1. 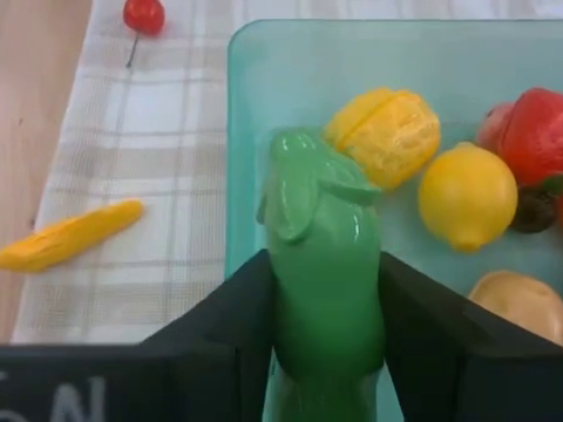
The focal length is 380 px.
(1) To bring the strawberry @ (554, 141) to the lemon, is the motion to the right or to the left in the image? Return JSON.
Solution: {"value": "left"}
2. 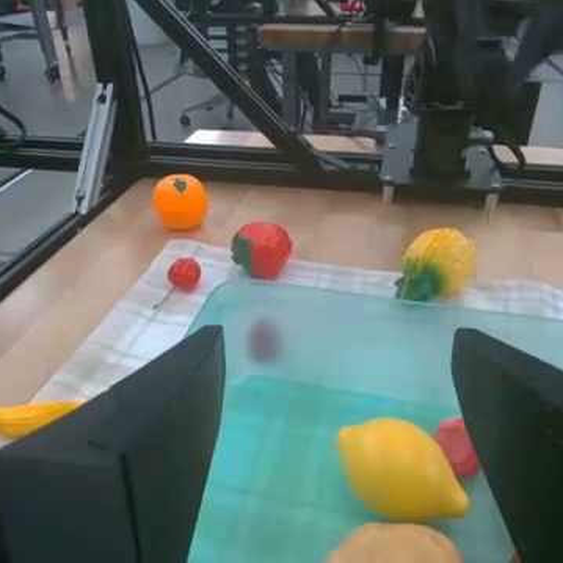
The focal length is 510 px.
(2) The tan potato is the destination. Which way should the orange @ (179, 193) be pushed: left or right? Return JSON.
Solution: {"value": "right"}
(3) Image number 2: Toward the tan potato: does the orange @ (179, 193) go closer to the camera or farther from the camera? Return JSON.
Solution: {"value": "closer"}
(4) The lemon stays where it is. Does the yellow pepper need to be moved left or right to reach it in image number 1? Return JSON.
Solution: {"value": "right"}
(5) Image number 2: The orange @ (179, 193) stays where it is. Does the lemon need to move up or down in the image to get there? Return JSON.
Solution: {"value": "up"}
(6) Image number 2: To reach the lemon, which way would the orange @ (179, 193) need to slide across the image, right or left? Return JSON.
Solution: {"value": "right"}
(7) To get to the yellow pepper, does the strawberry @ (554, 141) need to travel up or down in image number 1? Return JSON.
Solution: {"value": "down"}
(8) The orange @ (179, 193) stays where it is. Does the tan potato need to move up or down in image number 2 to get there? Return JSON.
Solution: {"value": "up"}
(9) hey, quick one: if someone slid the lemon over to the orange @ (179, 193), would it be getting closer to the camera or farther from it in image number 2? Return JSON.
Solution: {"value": "farther"}
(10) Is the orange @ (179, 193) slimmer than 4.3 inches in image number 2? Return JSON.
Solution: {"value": true}
